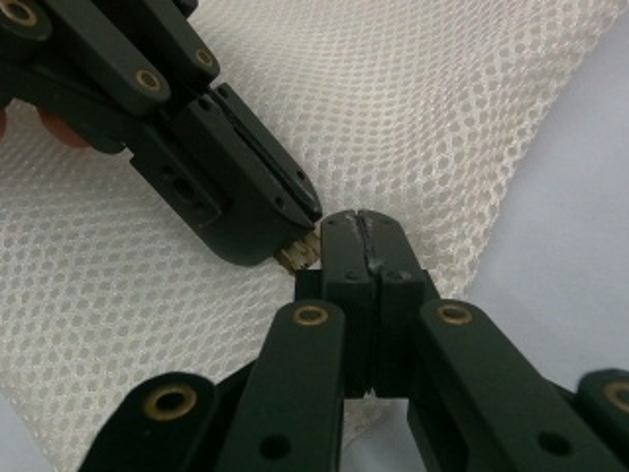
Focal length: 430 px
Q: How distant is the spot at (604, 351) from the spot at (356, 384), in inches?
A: 2.5 inches
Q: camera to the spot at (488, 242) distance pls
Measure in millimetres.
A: 108 millimetres
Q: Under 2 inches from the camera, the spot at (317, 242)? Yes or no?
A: no
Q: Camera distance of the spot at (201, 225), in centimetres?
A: 10.5 centimetres
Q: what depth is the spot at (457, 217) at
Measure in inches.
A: 3.8 inches
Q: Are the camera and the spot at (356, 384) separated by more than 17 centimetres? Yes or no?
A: no
